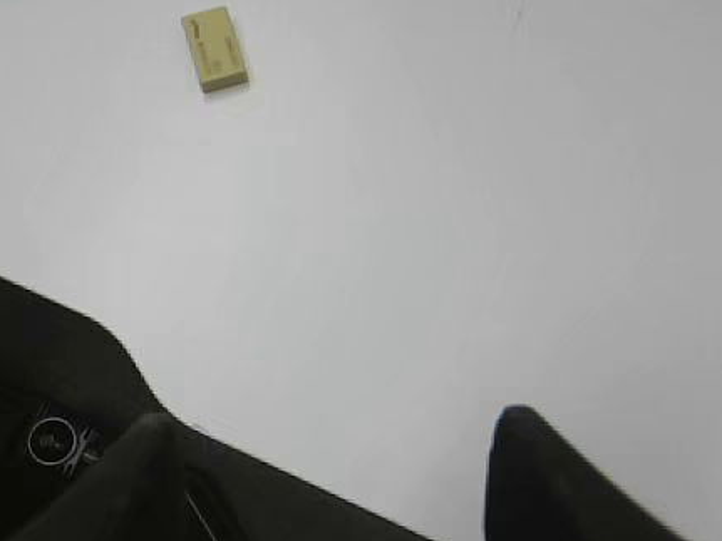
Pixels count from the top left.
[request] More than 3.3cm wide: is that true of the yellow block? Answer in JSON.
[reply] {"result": false}
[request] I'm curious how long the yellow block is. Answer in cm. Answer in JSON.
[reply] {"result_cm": 3.4}
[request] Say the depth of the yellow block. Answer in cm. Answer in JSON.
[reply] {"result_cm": 36.1}
